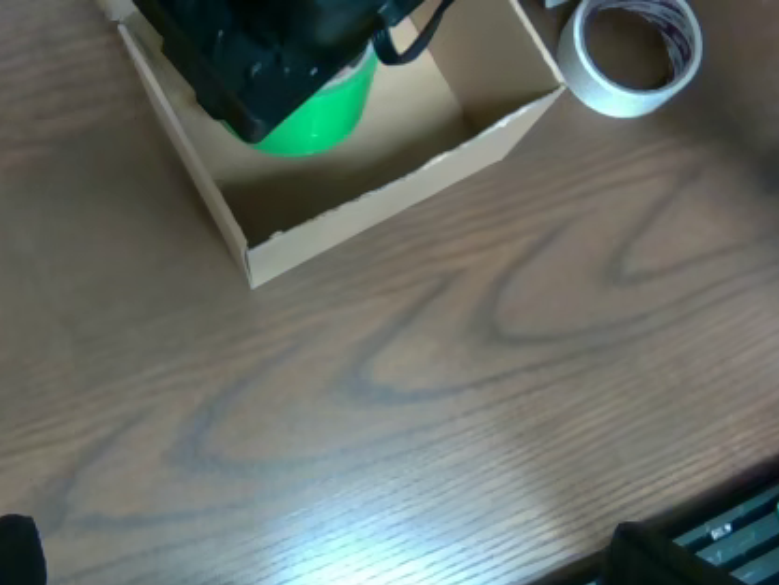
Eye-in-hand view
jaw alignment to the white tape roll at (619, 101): 20.1 centimetres right, 3.7 centimetres up
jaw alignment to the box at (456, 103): 9.4 centimetres right, 3.4 centimetres up
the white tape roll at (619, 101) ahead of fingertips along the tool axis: 36.1 centimetres
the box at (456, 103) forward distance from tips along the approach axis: 37.2 centimetres
